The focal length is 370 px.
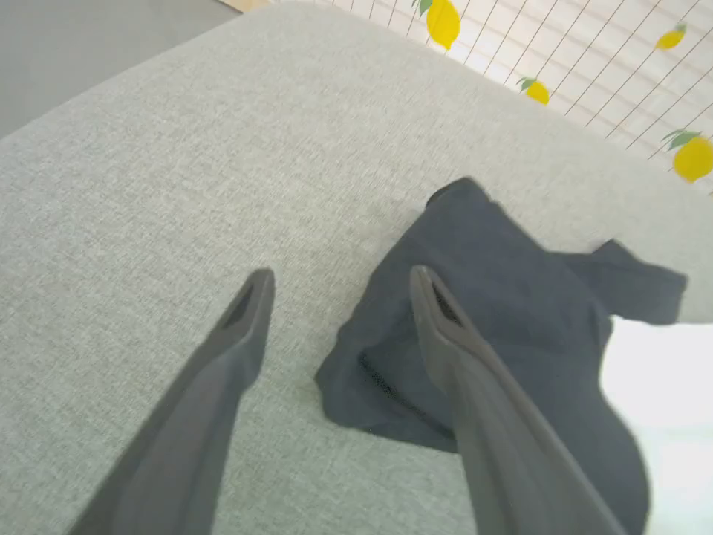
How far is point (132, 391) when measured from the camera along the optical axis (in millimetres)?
146

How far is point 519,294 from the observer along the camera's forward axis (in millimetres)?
190

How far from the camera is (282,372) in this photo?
163 millimetres

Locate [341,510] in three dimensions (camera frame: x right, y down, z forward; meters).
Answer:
(-0.006, 0.096, 0.144)

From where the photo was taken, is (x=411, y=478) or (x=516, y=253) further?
(x=516, y=253)

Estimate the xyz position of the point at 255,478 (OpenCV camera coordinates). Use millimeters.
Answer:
(-40, 83, 142)

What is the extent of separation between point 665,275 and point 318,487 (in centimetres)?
23.5

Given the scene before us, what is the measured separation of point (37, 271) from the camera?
16.3cm

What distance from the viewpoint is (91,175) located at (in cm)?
19.7

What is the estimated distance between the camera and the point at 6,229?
17.3cm

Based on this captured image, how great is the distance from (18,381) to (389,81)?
316 mm

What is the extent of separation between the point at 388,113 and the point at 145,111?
0.175 m

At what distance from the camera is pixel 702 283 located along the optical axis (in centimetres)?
26.3

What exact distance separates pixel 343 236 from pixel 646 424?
18.6cm

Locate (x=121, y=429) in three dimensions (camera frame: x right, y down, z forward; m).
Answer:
(-0.093, 0.065, 0.138)

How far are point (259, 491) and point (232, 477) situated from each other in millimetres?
12

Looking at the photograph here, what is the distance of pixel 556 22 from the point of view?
27.15 inches

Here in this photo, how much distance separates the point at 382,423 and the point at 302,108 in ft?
0.716

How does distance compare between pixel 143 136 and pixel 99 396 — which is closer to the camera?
pixel 99 396

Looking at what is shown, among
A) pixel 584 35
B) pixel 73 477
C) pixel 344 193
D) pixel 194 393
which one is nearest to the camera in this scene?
pixel 194 393

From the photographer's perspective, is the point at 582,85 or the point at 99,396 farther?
the point at 582,85

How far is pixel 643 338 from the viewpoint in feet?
0.707

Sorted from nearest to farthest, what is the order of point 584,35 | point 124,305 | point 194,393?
point 194,393, point 124,305, point 584,35
